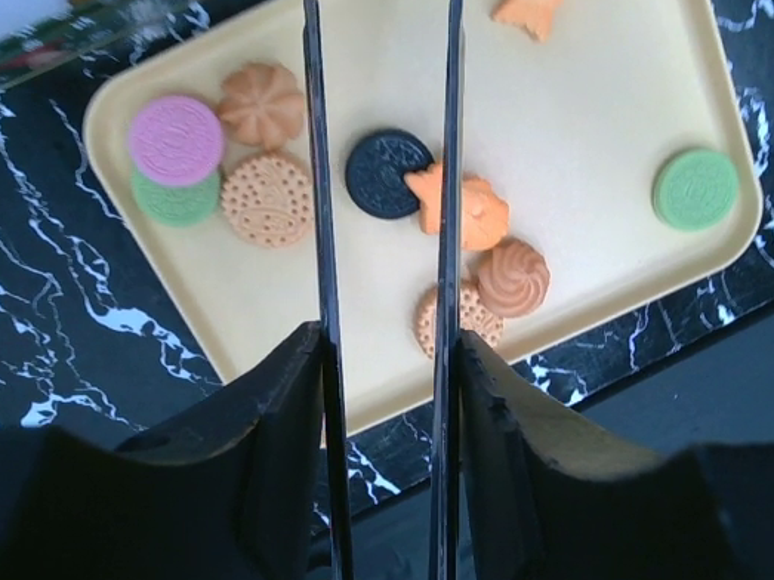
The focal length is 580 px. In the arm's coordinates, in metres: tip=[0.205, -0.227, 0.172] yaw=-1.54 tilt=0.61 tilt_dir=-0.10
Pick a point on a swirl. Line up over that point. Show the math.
Swirl: at (511, 272)
Where the gripper would land: (369, 221)
Gap right in the picture ≈ 0.073 m
Gap up in the picture ≈ -0.024 m
Picture right, in the arm's axes = (cos(yaw), sin(yaw)) = (cos(-1.54), sin(-1.54)) = (0.031, -1.000)
Picture up, in the arm's axes = (-sin(yaw), cos(yaw)) = (1.000, 0.031)
Move = gap right × picture right + gap up × picture up = 0.073 × (0.031, -1.000) + (-0.024) × (1.000, 0.031) = (-0.022, -0.074) m
Target = tip + move = (0.205, -0.227) + (-0.022, -0.074) = (0.183, -0.301) m
Length of the move = √((-0.022)² + (-0.074)²) = 0.077 m
Lined up to begin with (within 0.02 m)? 0.077 ≥ 0.02, so no
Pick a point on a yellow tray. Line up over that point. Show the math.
Yellow tray: at (573, 119)
Where the gripper would land: (369, 221)
Gap right in the picture ≈ 0.107 m
Gap up in the picture ≈ 0.054 m
Picture right, in the arm's axes = (cos(yaw), sin(yaw)) = (cos(-1.54), sin(-1.54)) = (0.031, -1.000)
Picture up, in the arm's axes = (-sin(yaw), cos(yaw)) = (1.000, 0.031)
Move = gap right × picture right + gap up × picture up = 0.107 × (0.031, -1.000) + 0.054 × (1.000, 0.031) = (0.057, -0.105) m
Target = tip + move = (0.205, -0.227) + (0.057, -0.105) = (0.262, -0.332) m
Length of the move = √(0.057² + (-0.105)²) = 0.119 m
Lined up to begin with (within 0.02 m)? 0.119 ≥ 0.02, so no
